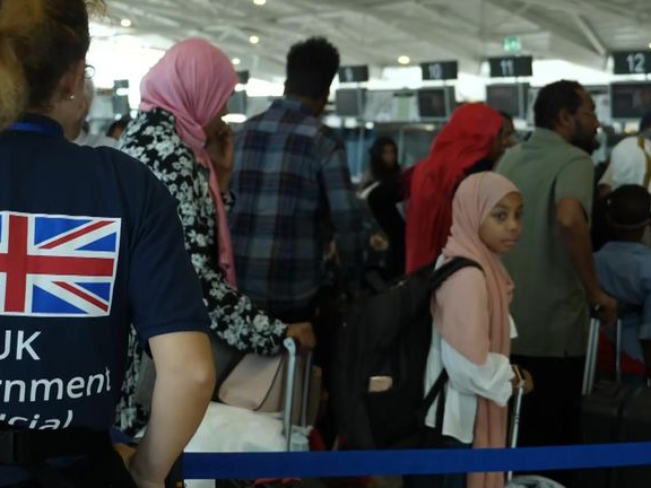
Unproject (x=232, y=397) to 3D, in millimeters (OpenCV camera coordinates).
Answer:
(-260, 427, 3075)

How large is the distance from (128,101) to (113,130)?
1220 millimetres

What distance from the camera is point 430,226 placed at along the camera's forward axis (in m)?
4.56

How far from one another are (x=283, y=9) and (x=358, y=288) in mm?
3548

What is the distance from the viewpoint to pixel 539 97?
4489 mm

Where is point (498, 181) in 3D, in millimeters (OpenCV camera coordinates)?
(567, -205, 3617)

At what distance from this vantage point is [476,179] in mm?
3661

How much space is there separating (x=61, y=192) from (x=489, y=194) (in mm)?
2284

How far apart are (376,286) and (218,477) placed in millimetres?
1000

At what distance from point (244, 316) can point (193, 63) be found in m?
0.69

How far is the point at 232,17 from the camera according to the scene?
9.04 meters

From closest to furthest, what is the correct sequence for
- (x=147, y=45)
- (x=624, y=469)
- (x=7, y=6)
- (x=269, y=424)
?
(x=7, y=6) < (x=269, y=424) < (x=624, y=469) < (x=147, y=45)

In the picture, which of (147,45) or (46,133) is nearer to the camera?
(46,133)

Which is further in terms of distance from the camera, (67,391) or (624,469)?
(624,469)

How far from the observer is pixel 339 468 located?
262 centimetres

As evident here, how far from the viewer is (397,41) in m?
9.69

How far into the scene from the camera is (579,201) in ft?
13.6

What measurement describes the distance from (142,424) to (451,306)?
1.02m

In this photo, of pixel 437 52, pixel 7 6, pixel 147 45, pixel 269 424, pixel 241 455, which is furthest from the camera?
pixel 437 52

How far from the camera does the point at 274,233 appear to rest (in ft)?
12.9

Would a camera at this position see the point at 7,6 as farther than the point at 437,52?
No

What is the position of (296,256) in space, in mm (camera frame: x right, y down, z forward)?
(-103, 46, 3925)

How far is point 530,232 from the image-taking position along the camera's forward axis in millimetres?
4308
